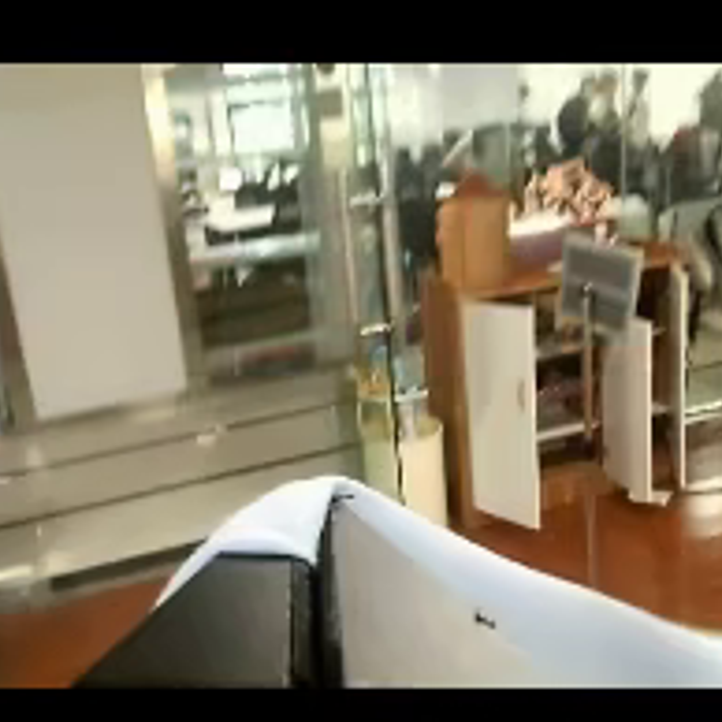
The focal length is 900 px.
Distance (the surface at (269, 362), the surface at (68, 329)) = 0.39 m
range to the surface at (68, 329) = 1.59 m
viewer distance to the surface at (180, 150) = 1.61 m
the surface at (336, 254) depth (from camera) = 1.75 m
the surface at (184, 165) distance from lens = 1.62 m
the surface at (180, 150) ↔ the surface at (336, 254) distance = 0.36 m
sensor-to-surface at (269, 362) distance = 1.77 m
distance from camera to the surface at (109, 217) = 1.56 m
